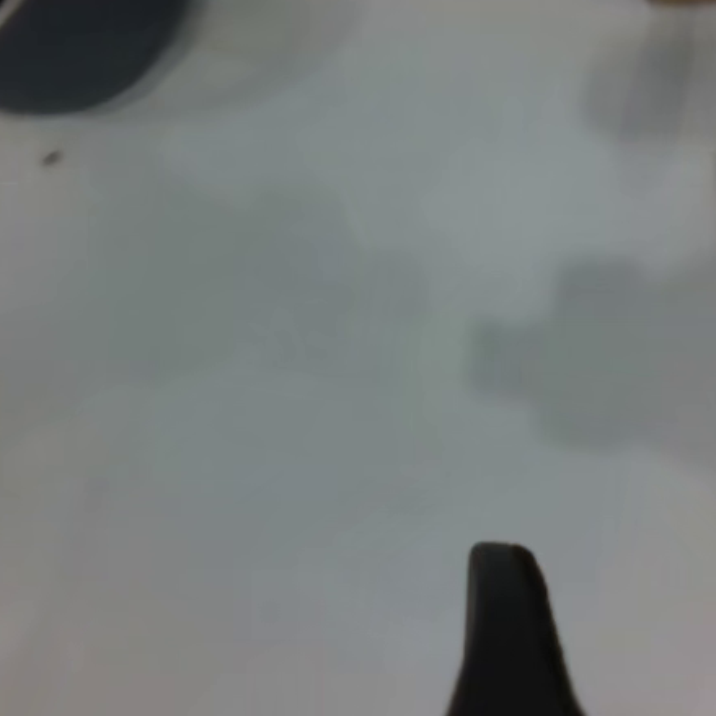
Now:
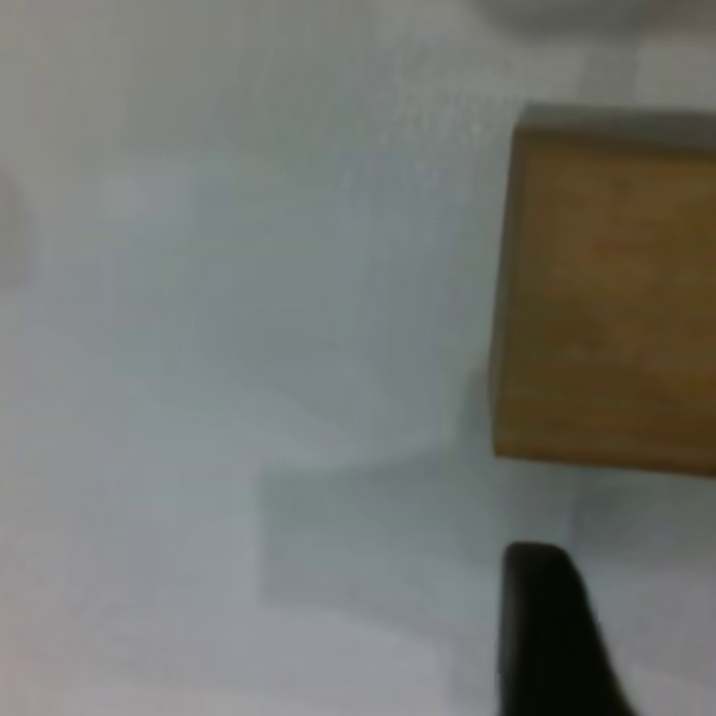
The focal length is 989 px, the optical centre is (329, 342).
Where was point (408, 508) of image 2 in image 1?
[577, 113]
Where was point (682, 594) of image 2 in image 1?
[712, 155]
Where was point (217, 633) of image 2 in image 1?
[475, 185]
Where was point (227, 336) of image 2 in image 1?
[495, 25]
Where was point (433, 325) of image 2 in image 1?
[595, 16]
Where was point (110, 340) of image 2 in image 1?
[438, 28]
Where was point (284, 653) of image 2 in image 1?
[508, 195]
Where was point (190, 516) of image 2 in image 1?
[467, 120]
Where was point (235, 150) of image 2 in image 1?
out of view
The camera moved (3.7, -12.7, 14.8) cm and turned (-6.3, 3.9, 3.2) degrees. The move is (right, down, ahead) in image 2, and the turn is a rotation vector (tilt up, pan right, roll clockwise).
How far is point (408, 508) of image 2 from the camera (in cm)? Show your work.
Same point in image 1: (577, 113)
Lens distortion: small
With the camera's turn undone = (577, 113) rotated by (6.3, -3.9, -3.2) degrees = (497, -13)
Parallax in y = -13 - 508 = -521 px
Pixels from centre = -13 - 342 = -355 px
Depth = (focal length × move down - pixels from centre × move ahead) / parallax = (989 × (-12.7) - (-355) × 14.8) / (-521) = (-12560.3 - (-5254)) / (-521) = -7306.3 / (-521) = 14.0 cm
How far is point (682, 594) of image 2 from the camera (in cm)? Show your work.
Same point in image 1: (712, 155)
Lens distortion: small
With the camera's turn undone = (712, 155) rotated by (6.3, -3.9, -3.2) degrees = (632, 26)
Parallax in y = 26 - 594 = -568 px
Pixels from centre = 26 - 342 = -316 px
Depth = (focal length × move down - pixels from centre × move ahead) / parallax = (989 × (-12.7) - (-316) × 14.8) / (-568) = (-12560.3 - (-4676.8)) / (-568) = -7883.5 / (-568) = 13.9 cm
